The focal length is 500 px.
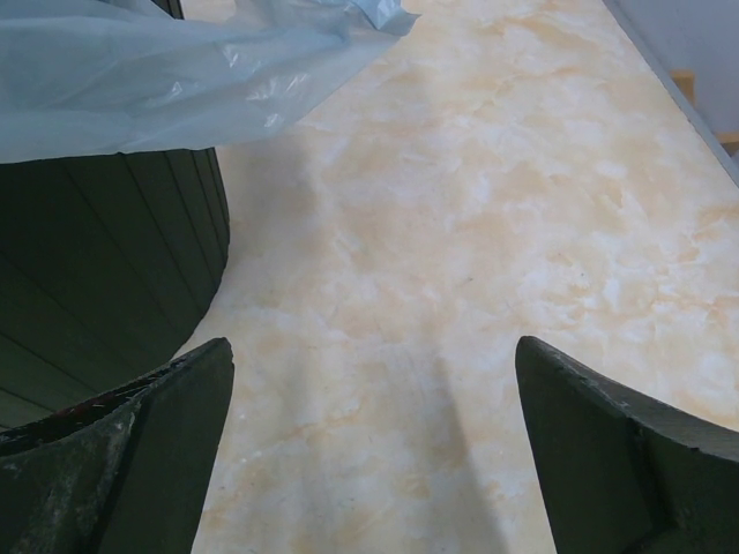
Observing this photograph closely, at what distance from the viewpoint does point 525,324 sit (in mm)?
223

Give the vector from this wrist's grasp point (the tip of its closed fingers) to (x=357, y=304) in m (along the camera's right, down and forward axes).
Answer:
(-0.007, -0.009, 0.080)

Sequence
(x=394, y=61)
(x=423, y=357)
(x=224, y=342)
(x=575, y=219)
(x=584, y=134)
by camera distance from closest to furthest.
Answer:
(x=224, y=342), (x=423, y=357), (x=575, y=219), (x=584, y=134), (x=394, y=61)

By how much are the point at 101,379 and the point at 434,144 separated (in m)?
0.20

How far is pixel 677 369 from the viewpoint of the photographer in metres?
0.21

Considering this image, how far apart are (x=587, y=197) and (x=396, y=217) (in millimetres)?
103

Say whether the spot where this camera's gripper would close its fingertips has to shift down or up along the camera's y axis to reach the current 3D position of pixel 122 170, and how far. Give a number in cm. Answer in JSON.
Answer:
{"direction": "up", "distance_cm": 5.1}

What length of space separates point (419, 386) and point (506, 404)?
3.7 centimetres

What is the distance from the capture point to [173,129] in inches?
4.00

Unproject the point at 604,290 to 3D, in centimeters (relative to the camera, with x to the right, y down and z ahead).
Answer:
(11.2, 0.6, 23.3)

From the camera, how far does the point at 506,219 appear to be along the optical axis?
25.5cm

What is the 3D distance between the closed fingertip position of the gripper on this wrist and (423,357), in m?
0.07

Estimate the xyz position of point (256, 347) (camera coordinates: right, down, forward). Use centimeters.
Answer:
(-4.8, 3.1, 21.7)

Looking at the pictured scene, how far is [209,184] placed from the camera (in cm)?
19.7

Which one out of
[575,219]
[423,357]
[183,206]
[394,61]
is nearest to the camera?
[183,206]

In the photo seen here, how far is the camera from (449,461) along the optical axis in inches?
7.59

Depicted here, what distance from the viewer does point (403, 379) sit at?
0.21 m

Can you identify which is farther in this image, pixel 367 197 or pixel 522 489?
pixel 367 197

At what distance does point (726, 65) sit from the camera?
327 millimetres

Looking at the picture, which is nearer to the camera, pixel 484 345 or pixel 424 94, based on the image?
pixel 484 345

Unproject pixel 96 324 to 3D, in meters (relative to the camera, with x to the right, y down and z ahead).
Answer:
(-0.086, 0.015, 0.160)

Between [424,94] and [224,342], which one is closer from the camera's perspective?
[224,342]

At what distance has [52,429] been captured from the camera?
82 millimetres

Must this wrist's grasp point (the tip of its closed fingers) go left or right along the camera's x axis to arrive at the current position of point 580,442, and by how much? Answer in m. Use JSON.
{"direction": "right", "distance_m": 0.042}

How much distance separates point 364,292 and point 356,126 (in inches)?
4.34

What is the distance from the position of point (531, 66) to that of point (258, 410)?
10.59 inches

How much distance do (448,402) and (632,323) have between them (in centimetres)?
9.5
